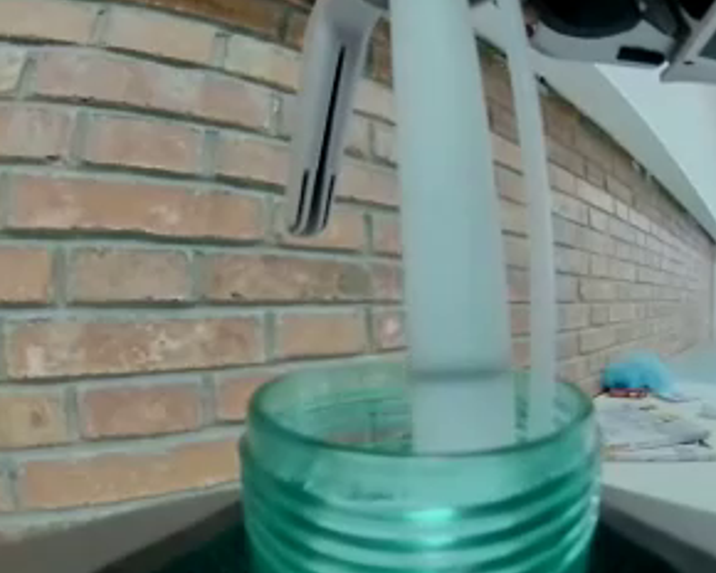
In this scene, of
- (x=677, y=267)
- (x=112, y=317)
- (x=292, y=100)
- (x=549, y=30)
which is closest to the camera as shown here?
(x=549, y=30)

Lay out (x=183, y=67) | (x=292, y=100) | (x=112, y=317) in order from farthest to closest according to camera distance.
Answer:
1. (x=292, y=100)
2. (x=183, y=67)
3. (x=112, y=317)

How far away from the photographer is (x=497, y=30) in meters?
0.502

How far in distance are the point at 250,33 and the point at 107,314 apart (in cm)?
32.0

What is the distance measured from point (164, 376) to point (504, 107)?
2.134 ft

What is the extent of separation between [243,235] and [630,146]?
1.013 m

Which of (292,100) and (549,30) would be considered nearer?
(549,30)

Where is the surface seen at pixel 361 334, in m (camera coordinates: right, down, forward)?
(0.004, 0.056, 0.433)

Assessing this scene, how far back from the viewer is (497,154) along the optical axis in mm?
582

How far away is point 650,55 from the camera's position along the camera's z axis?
11.6 centimetres

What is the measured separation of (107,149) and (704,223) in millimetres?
2345

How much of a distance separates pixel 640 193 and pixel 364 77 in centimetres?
105.9

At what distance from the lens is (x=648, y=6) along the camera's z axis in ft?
0.334

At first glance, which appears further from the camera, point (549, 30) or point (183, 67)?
point (183, 67)

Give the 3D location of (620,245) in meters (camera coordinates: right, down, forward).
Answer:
(0.722, -0.122, 0.875)

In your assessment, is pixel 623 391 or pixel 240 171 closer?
pixel 240 171

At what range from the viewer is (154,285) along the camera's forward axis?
32.2cm

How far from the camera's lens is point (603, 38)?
118 mm

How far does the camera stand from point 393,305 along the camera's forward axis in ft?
1.505

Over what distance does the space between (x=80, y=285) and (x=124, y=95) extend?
0.574ft

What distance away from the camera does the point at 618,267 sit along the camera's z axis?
864 mm

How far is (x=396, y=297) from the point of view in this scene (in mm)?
462

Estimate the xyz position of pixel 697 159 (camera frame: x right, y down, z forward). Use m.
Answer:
(1.201, -0.487, 0.982)
